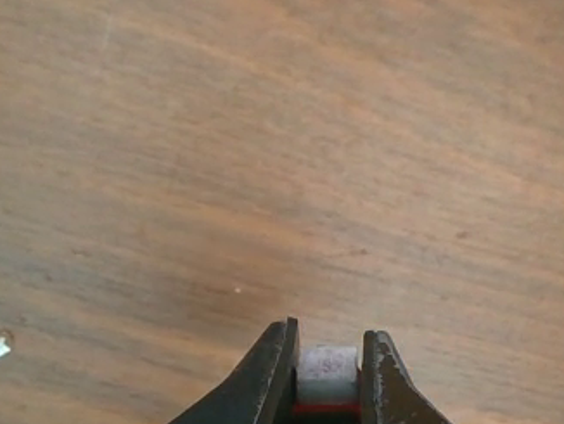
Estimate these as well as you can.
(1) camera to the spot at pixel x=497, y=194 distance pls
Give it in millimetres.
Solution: 226mm.
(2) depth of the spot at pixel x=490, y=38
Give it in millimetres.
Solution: 221mm.
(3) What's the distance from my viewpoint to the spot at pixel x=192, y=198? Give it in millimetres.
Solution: 218mm.
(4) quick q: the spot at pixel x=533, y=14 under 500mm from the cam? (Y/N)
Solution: Y.
